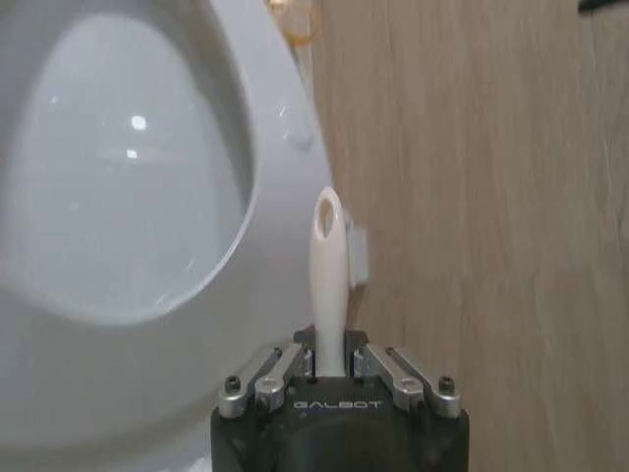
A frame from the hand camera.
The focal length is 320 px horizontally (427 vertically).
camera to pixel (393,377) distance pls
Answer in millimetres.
128 mm
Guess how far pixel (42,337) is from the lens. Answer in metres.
0.192 m
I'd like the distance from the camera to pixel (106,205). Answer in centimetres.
28.3 cm
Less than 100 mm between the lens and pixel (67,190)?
no
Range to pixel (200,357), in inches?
10.0 in
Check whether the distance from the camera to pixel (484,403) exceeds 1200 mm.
no
